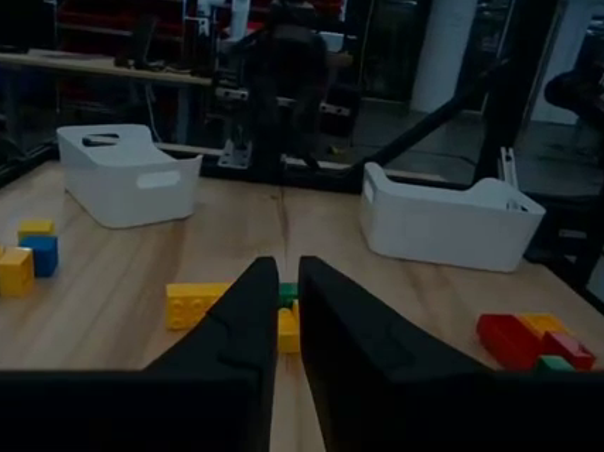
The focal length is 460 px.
Q1. With the gripper at the image centre, which of its sides is less likely to bump the blue cube located at 41,245, right or left?
A1. right

Q2. A curtain drawn sideways across the camera's view hides the red block located at 509,341 sooner than the blue cube located at 41,245. Was it drawn from the right or left?
A2. right

Q3. Where would the red block located at 509,341 land, top or bottom, once the image is given a quarter-turn clockwise?
A3. bottom

Q4. Sweeping a ruler's edge top-to-bottom across the picture, which object does it meet first, the red block located at 509,341 or the blue cube located at 41,245?
A4. the blue cube

